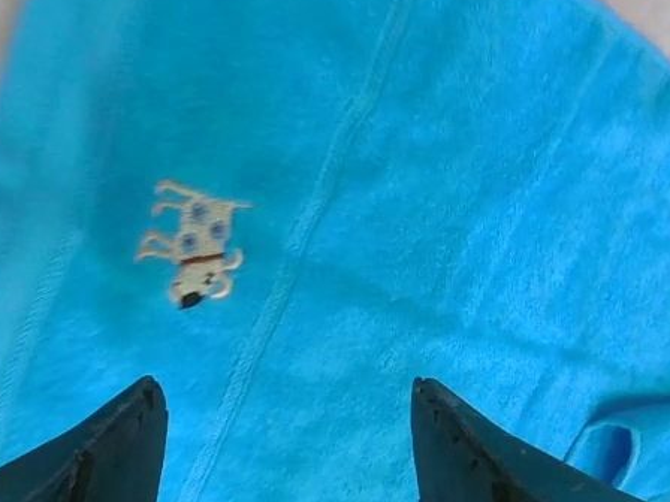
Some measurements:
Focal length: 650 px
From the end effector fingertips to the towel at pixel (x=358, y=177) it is 10cm.
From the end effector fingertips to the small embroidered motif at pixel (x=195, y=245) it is 8cm.
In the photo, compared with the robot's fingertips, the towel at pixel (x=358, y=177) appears higher.
